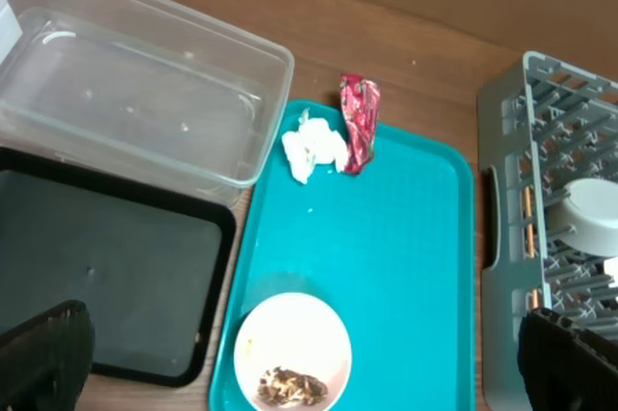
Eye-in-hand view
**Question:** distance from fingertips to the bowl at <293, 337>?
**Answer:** 41.4 cm

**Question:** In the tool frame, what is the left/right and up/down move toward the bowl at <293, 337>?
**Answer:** 1.6 cm to the left and 30.4 cm down

